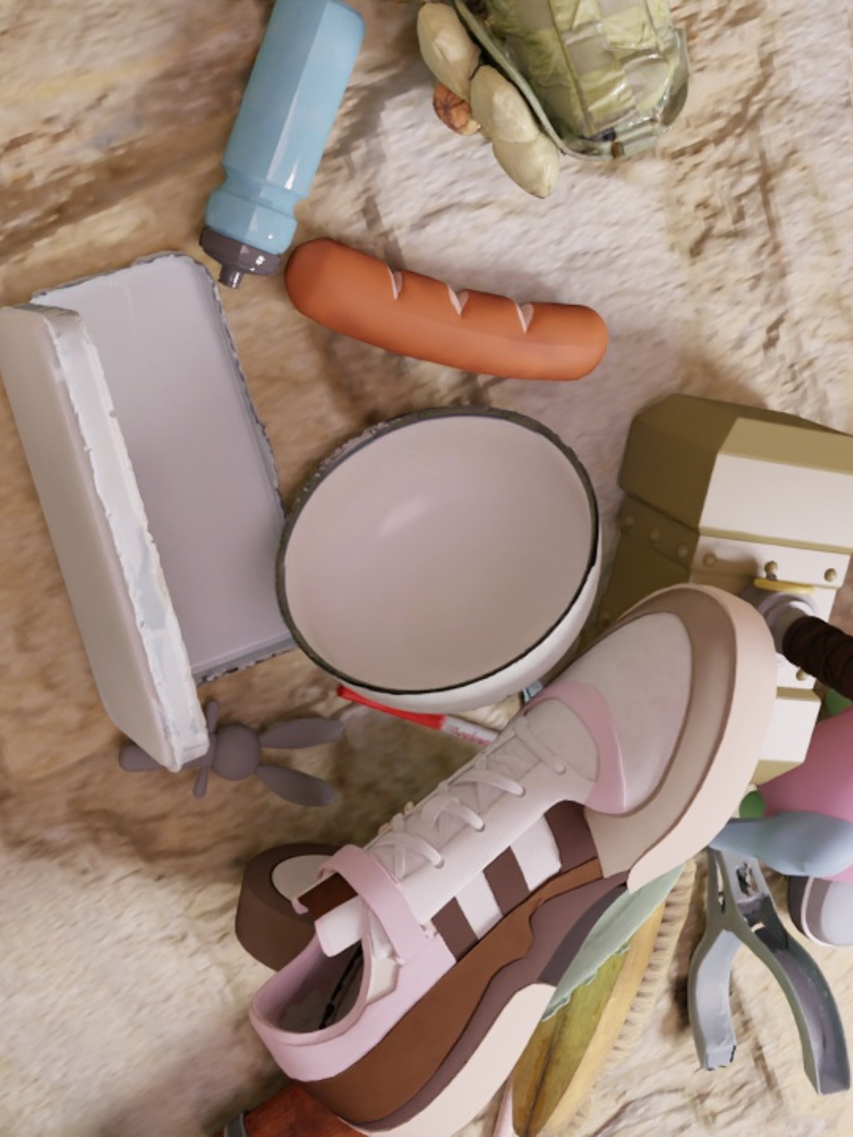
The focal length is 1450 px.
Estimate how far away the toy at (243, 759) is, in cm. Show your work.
Edges: (117, 762), (331, 785)
Actual size: about 10.7 cm
Size in the image = sqrt((331 - 117)^2 + (785 - 762)^2) = 215 px
Distance from the camera = focal length * actual size / size in the image = 1450 * 10.7 / 215 = 72.2 cm
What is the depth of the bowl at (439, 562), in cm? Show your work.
Edges: (276, 560), (599, 560)
Actual size: about 15.2 cm
Size in the image = 599 - 276 = 323 px
Distance from the camera = focal length * actual size / size in the image = 1450 * 15.2 / 323 = 68.2 cm
